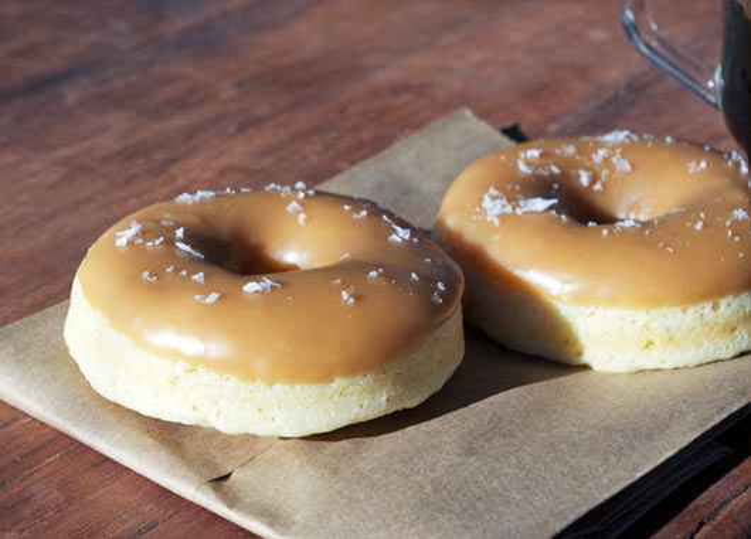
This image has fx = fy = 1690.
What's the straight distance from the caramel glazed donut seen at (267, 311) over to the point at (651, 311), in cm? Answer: 8.9 cm
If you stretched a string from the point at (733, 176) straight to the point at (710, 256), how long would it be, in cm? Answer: 3.9 cm
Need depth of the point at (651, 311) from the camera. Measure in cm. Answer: 37.9 cm
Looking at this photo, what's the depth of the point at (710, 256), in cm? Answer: 38.3 cm
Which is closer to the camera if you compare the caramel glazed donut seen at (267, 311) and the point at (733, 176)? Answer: the caramel glazed donut seen at (267, 311)
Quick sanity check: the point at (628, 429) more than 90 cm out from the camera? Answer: no
